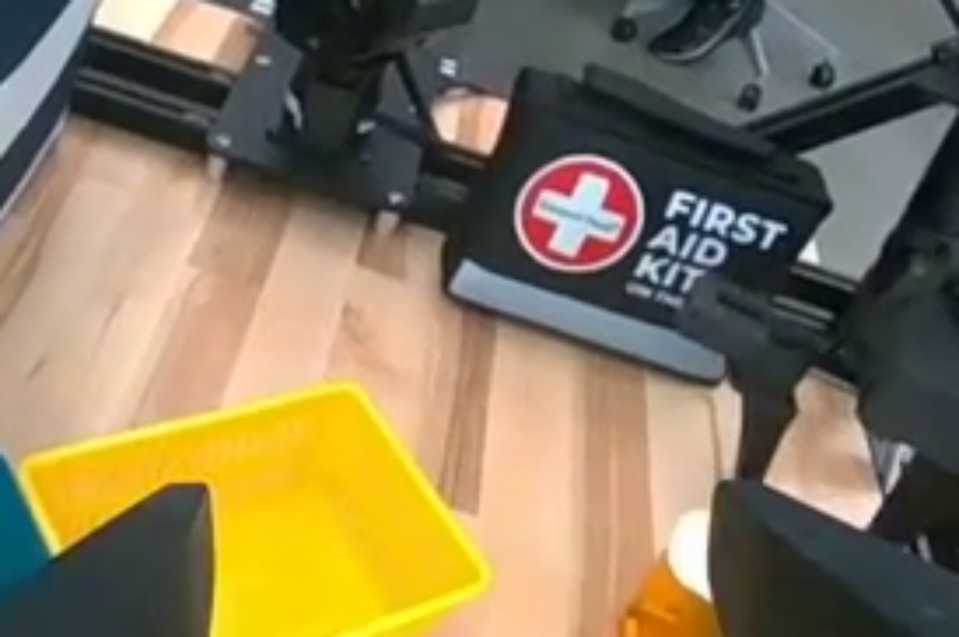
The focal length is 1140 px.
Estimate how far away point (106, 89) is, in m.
0.696
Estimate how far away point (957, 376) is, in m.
0.423
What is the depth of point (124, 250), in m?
0.614
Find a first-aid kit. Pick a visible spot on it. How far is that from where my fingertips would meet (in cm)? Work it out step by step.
Where the fingertips would meet: at (480, 522), depth ≈ 11.0 cm
First-aid kit: at (631, 222), depth ≈ 60.7 cm
Ahead = object depth − fingertip depth = 60.7 − 11.0 = 49.7 cm
Right of the fingertips ≈ 12.7 cm
Down from the fingertips ≈ -7.3 cm
Distance = √(ahead² + right² + down²) = √(49.7² + 12.7² + (-7.3)²) = 51.8 cm
